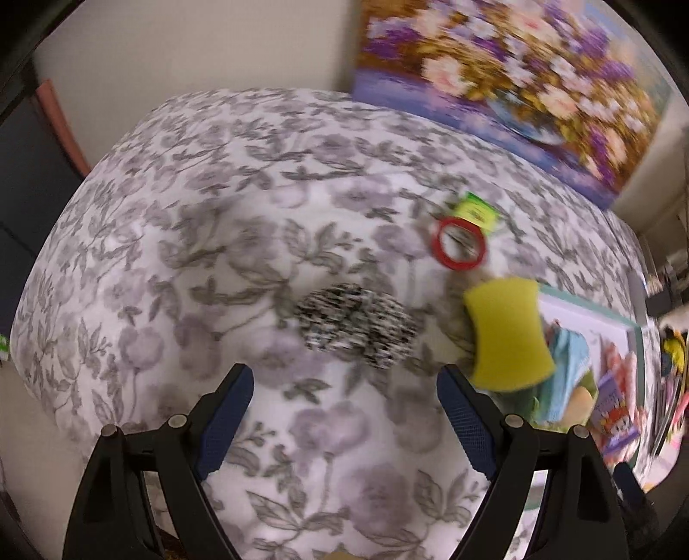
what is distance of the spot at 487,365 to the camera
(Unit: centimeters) 19.0 centimetres
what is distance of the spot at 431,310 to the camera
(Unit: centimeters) 24.1 centimetres
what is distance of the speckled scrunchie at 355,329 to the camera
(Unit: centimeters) 20.9 centimetres
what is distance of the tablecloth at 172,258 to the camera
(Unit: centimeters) 24.7 centimetres
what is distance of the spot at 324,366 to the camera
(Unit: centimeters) 21.7 centimetres
